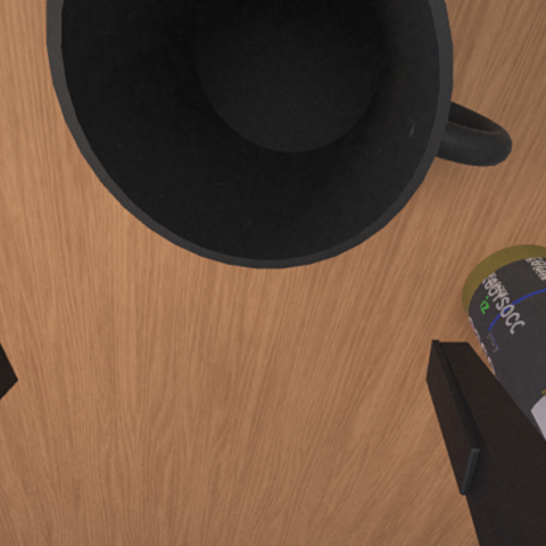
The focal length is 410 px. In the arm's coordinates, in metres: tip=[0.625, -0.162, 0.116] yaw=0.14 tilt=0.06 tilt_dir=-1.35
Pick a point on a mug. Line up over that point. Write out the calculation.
Mug: pixel (263, 116)
Where the gripper would land: (272, 182)
Error right in the picture ≈ -0.002 m
Error up in the picture ≈ 0.034 m
Picture right, in the arm's axes = (cos(yaw), sin(yaw)) = (cos(0.14), sin(0.14)) = (0.990, 0.140)
Picture up, in the arm's axes = (-sin(yaw), cos(yaw)) = (-0.140, 0.990)
Move = error right × picture right + error up × picture up = -0.002 × (0.990, 0.140) + 0.034 × (-0.140, 0.990) = (-0.007, 0.033) m
Goal = tip + move = (0.625, -0.162) + (-0.007, 0.033) = (0.618, -0.129) m
Distance to move = √((-0.007)² + 0.033²) = 0.034 m
Lined up before moving (within 0.02 m)? 0.034 ≥ 0.02, so no
